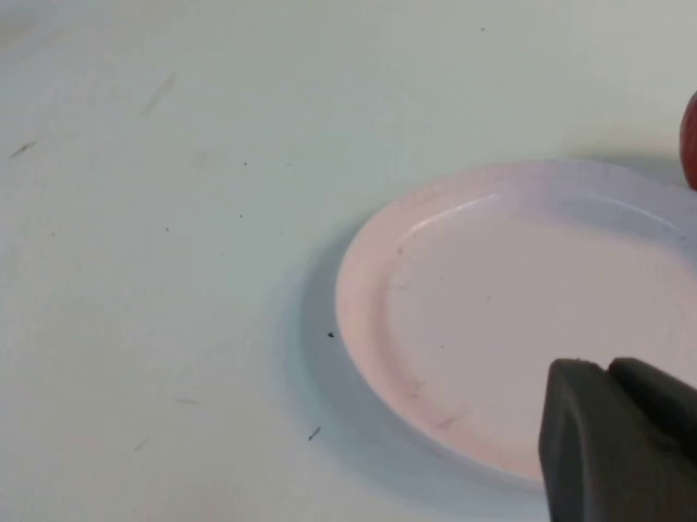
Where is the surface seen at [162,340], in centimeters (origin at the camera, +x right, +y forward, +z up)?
(-8.3, 30.1, -3.3)

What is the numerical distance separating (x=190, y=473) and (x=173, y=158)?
22.9cm

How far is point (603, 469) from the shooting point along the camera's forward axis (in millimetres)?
72

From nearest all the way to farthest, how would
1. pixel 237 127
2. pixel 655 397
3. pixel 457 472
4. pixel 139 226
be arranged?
pixel 655 397
pixel 457 472
pixel 139 226
pixel 237 127

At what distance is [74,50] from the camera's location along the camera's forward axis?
559 mm

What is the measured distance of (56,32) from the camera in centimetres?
59.6

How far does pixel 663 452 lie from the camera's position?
0.078 m

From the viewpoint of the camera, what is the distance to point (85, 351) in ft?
0.990

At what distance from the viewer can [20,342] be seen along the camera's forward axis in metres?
0.311

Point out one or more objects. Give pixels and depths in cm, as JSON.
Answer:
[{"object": "pink plate", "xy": [370, 327], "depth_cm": 28.6}]

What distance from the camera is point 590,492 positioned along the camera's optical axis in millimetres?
67

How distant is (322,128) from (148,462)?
245 mm

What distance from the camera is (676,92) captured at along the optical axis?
410 mm

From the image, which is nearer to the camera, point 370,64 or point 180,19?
point 370,64

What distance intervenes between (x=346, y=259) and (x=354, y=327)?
0.036 m

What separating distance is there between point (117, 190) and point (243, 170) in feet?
0.251

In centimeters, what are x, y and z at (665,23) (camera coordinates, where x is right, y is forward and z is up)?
(23.3, 48.1, 18.0)

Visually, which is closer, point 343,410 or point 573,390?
point 573,390
